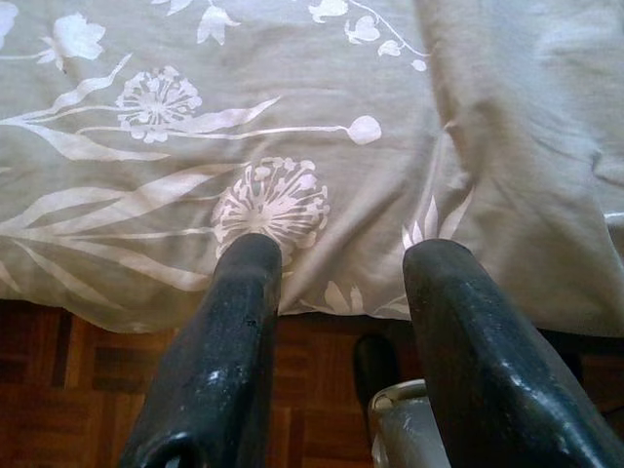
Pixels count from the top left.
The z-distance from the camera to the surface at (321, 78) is 27.6 cm.
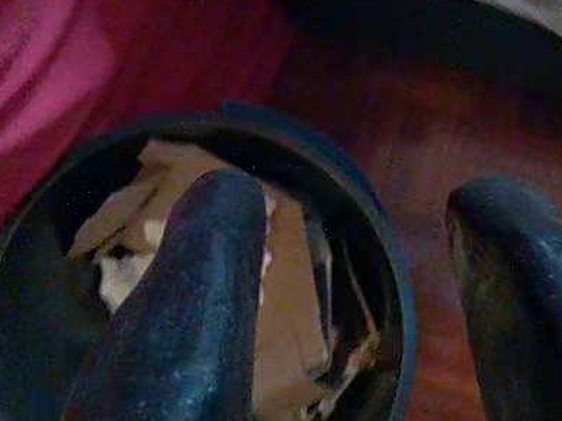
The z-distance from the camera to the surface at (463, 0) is 45.9 cm.
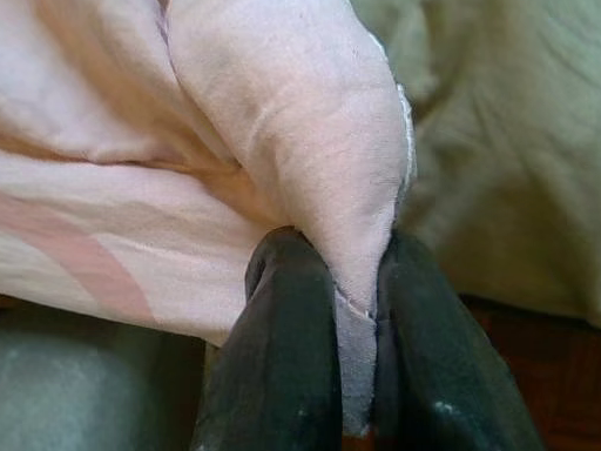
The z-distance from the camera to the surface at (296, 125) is 8.8 cm.
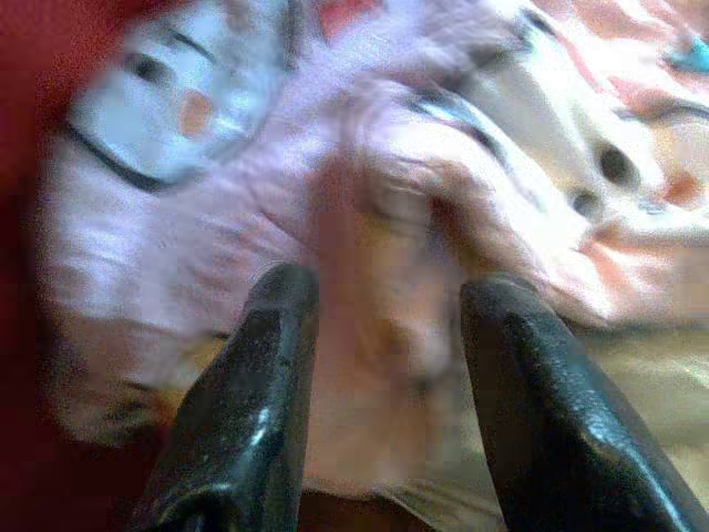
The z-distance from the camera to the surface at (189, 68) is 31.3 cm.
